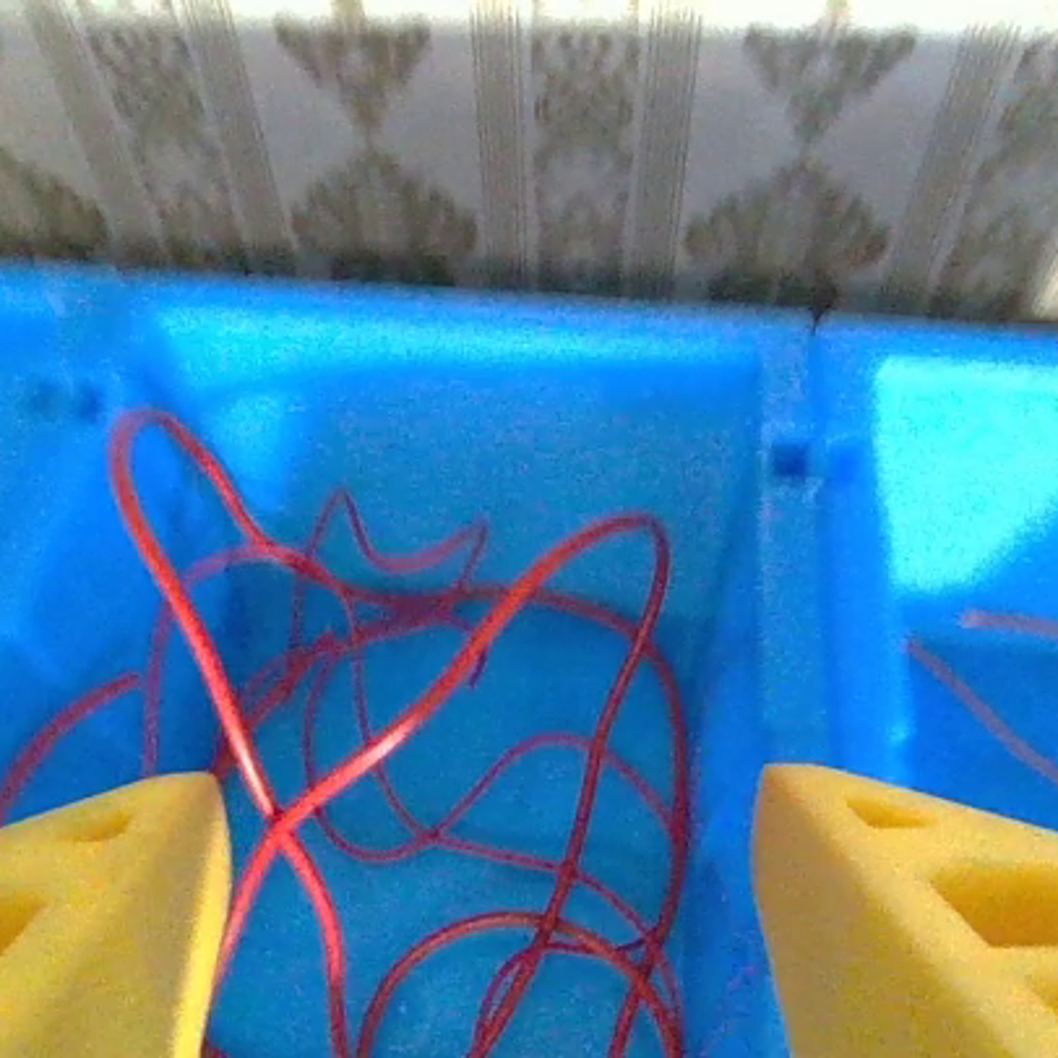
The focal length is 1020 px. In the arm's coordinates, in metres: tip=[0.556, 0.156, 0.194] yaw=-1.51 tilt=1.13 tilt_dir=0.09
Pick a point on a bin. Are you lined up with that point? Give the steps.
Bin: pixel (418, 360)
Spot straight below the gripper: below the image
Error right in the image ≈ -0.018 m
Error up in the image ≈ 0.121 m
Image right, in the arm's axes = (cos(yaw), sin(yaw)) = (cos(-1.51), sin(-1.51)) = (0.061, -0.998)
Image up, in the arm's axes = (-sin(yaw), cos(yaw)) = (0.998, 0.061)
Move = error right × image right + error up × image up = -0.018 × (0.061, -0.998) + 0.121 × (0.998, 0.061) = (0.120, 0.025) m
Goal = tip + move = (0.556, 0.156) + (0.120, 0.025) = (0.676, 0.181) m
Distance to move = √(0.120² + 0.025²) = 0.123 m
Lined up (within 0.02 m)? 0.123 ≥ 0.02, so no
